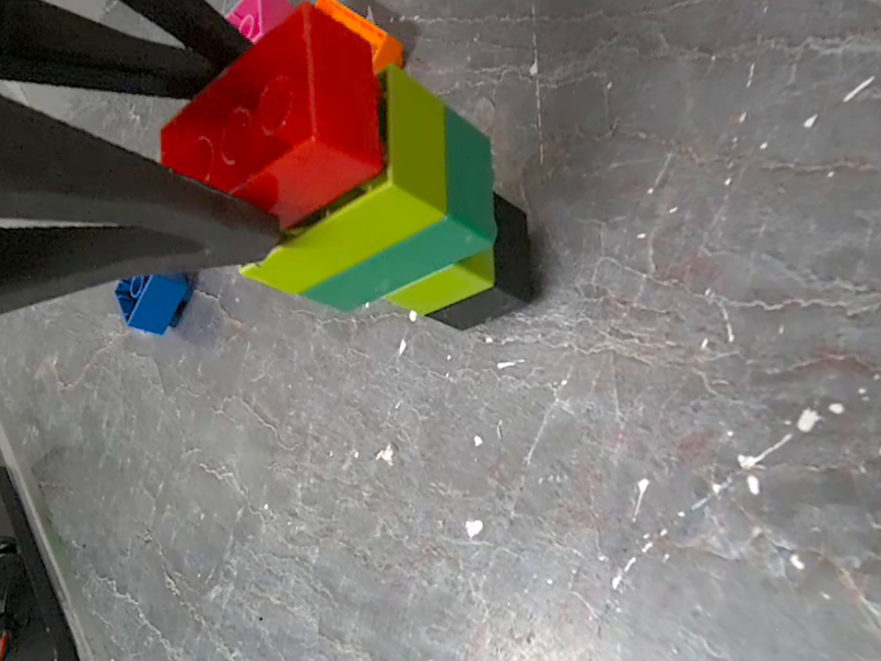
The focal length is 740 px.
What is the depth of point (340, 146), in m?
0.167
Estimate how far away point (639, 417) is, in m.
0.216
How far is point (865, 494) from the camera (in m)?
0.176
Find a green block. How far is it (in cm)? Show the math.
Location: (400, 200)
Edges: (307, 293), (443, 105)
Size in pixels = sqrt((443 - 307)^2 + (293 - 105)^2) = 232 px
Actual size ≈ 6.2 cm
Distance from the camera = focal length * actual size / size in pixels = 740 * 6.2 / 232 = 19.8 cm
